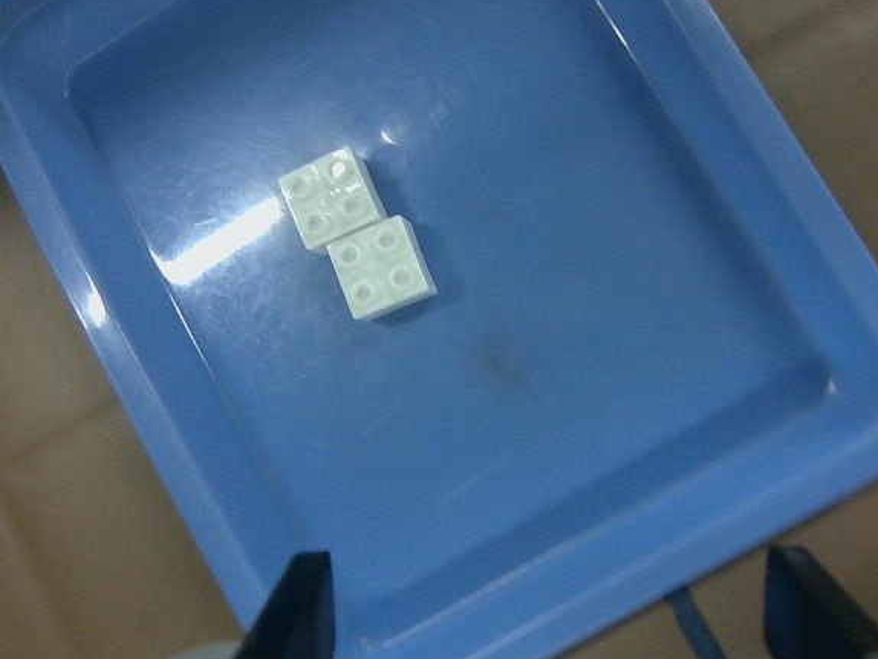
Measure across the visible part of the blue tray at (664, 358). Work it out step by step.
Actual size ≈ 26.4 cm
Opposite edges: (124, 402), (746, 67)
Size in the image = √((746 − 124)² + (402 − 67)²) = 706 px
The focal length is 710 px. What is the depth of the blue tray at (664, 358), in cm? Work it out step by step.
Depth = focal length × actual size / size in the image = 710 × 26.4 / 706 = 26.5 cm
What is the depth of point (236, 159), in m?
0.30
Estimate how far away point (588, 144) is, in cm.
28.7
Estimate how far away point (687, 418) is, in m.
0.28
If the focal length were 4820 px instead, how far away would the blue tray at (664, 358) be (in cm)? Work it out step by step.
Depth = focal length × actual size / size in the image = 4820 × 26.4 / 706 = 180.2 cm
